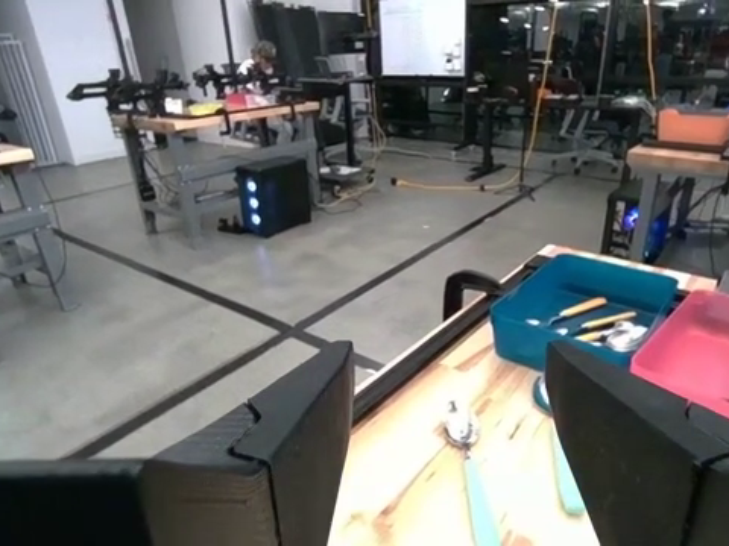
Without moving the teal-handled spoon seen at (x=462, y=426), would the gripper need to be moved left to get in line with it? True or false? false
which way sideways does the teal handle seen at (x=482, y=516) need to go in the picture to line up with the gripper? left
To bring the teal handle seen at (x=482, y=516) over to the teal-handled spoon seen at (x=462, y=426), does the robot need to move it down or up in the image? up
